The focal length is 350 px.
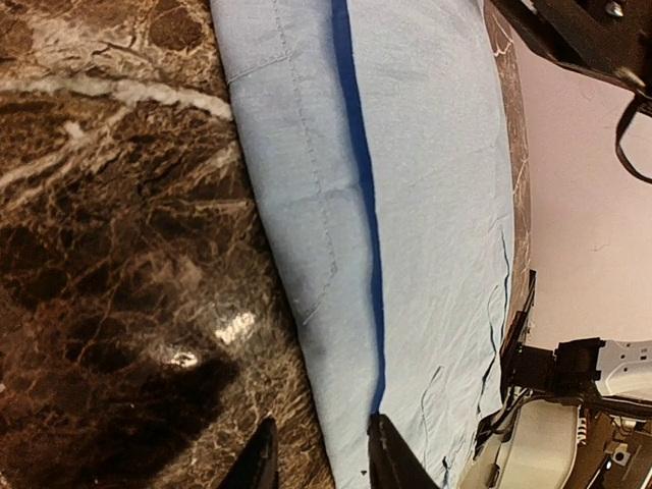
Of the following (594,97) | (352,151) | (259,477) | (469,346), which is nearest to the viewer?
(259,477)

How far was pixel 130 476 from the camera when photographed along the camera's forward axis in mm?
76

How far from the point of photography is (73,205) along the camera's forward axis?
6.5 cm

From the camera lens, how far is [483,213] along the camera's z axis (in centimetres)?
23.9

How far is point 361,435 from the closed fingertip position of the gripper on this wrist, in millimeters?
73

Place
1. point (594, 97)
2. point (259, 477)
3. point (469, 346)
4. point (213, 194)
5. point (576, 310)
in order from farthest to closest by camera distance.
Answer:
point (576, 310) → point (594, 97) → point (469, 346) → point (213, 194) → point (259, 477)

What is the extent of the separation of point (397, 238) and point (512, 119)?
0.328 metres

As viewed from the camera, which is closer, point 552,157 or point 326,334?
point 326,334

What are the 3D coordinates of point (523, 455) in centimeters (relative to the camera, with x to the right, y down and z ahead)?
(43.9, 44.7, 56.1)

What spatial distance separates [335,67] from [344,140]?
2.6cm

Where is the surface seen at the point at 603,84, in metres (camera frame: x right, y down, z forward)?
(0.438, -0.247, 0.368)

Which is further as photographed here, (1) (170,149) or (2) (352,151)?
(2) (352,151)

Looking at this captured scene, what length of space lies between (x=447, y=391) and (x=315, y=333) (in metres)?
0.167

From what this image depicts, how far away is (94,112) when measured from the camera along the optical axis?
6.5cm

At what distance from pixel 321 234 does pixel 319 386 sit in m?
0.058

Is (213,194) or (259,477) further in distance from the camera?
(213,194)

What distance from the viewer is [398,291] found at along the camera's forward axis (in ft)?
0.524

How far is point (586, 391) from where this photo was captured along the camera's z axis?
324mm

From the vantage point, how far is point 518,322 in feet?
1.551

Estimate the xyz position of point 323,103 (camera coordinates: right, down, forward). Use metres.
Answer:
(0.002, -0.047, 0.109)

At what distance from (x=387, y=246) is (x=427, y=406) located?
129 mm

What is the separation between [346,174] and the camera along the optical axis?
12.2 cm

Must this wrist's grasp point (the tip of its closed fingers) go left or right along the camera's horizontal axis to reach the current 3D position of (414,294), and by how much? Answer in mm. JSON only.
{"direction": "right", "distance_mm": 47}

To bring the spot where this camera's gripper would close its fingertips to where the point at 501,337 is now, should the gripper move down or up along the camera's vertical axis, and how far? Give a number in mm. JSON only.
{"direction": "down", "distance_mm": 41}

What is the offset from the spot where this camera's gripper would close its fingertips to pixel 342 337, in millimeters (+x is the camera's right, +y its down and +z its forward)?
(7, -19, 39)

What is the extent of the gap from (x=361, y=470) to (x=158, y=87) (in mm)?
189

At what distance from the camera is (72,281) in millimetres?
66
